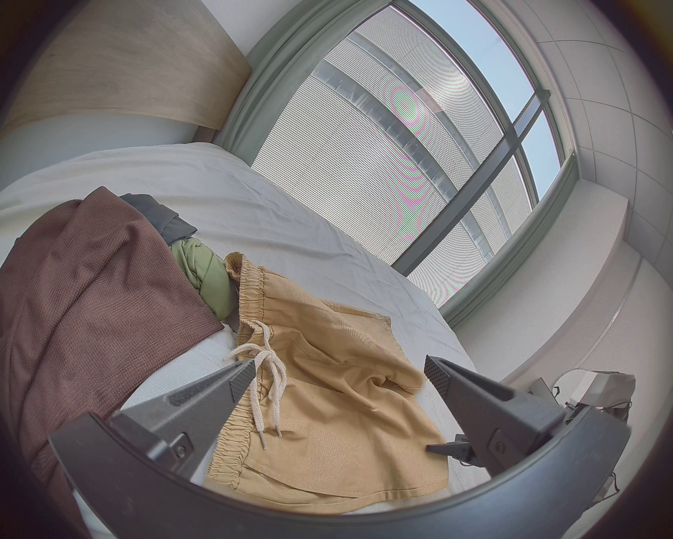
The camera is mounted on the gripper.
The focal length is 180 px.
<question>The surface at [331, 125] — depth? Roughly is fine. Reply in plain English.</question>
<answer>Close to 936 mm.</answer>
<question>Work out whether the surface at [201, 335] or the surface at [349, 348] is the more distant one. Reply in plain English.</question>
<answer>Farther: the surface at [349, 348]</answer>
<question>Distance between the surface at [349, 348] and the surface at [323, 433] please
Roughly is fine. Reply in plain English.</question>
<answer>~120 mm</answer>
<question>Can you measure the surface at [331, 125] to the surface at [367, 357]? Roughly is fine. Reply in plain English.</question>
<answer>Around 1222 mm.</answer>
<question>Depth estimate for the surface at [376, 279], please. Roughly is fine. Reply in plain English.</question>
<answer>Estimated at 827 mm.</answer>
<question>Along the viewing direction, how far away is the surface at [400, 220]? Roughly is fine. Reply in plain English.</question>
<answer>Roughly 1348 mm from the viewpoint.</answer>
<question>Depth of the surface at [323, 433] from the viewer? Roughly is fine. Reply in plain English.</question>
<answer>Its depth is about 183 mm.</answer>
